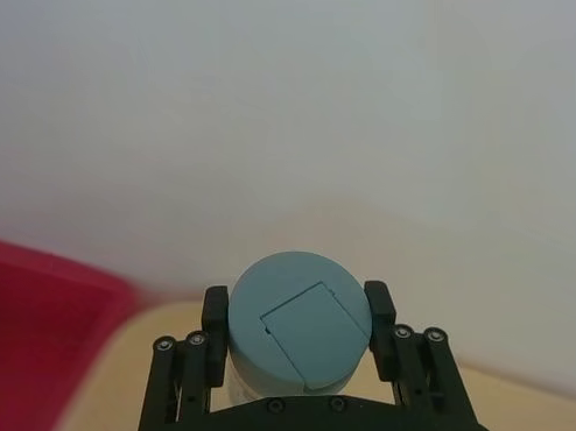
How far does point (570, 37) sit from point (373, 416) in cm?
16.7

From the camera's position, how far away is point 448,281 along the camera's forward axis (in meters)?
0.27

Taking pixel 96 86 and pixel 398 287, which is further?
pixel 398 287

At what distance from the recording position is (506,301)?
27.3 cm

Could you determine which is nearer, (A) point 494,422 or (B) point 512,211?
(B) point 512,211

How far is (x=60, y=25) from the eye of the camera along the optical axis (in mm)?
205

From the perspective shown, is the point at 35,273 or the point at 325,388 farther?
the point at 35,273

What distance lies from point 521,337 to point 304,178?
0.17 metres

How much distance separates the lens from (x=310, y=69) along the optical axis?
0.20 metres

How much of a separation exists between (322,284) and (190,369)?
5.3 cm

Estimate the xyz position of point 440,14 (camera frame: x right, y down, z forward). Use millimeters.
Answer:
(61, -81, 181)

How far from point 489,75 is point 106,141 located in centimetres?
19.1

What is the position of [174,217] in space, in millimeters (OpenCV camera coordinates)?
(-67, 1, 269)

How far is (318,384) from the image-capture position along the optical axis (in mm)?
147

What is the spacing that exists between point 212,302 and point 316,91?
4.18 inches

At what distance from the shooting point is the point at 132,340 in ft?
0.90

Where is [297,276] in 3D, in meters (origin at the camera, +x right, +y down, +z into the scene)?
(0.004, 0.022, 0.167)

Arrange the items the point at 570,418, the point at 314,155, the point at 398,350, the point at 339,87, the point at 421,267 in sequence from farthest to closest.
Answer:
the point at 570,418
the point at 421,267
the point at 314,155
the point at 339,87
the point at 398,350

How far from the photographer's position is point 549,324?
11.03 inches

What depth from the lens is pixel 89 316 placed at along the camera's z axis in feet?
1.00

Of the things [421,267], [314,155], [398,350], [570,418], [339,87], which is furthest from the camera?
[570,418]

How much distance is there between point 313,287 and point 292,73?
0.10 meters

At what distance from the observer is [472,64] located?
0.19 metres
